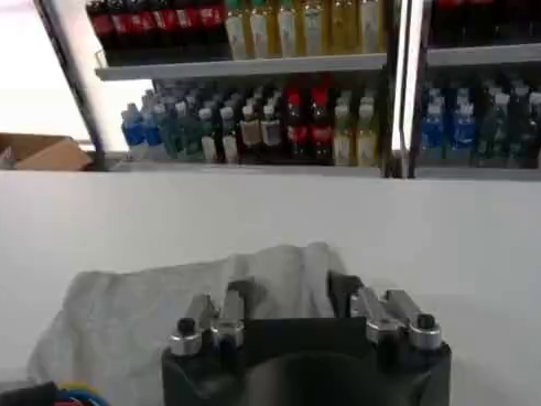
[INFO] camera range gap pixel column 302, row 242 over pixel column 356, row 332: 117 millimeters
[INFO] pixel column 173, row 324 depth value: 216 millimeters
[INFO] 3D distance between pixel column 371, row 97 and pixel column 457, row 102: 237 millimeters
